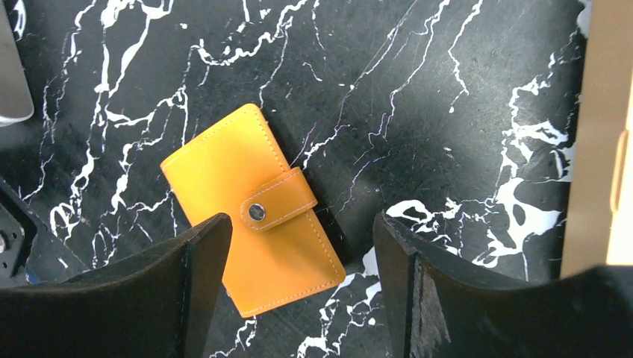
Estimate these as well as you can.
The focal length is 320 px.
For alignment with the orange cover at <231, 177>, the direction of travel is left.
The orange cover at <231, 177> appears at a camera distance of 17 cm.
